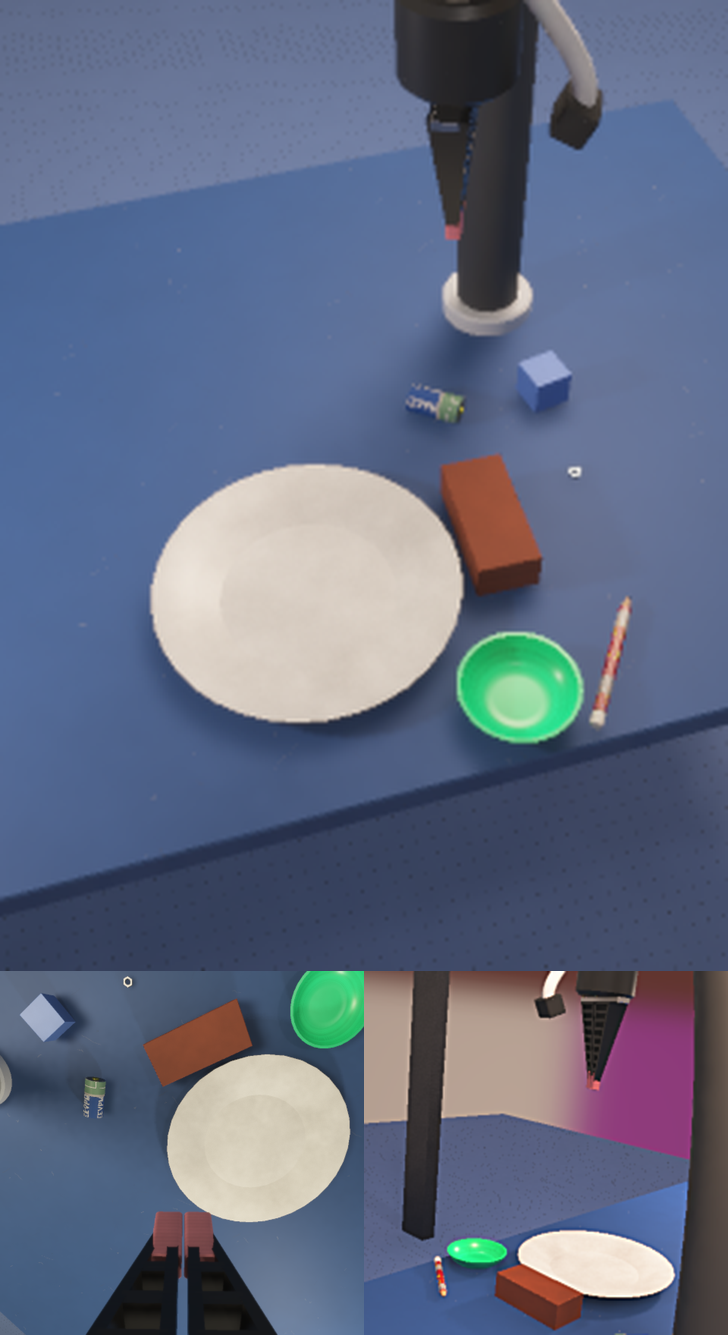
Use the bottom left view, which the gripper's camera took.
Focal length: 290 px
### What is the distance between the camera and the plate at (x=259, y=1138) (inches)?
16.6 inches

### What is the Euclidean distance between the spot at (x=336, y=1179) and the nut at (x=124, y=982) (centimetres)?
41.1 centimetres

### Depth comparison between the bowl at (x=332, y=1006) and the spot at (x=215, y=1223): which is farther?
the spot at (x=215, y=1223)

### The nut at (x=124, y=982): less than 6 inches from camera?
no

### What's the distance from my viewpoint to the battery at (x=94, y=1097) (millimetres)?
376 millimetres

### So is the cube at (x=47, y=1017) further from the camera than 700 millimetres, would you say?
no

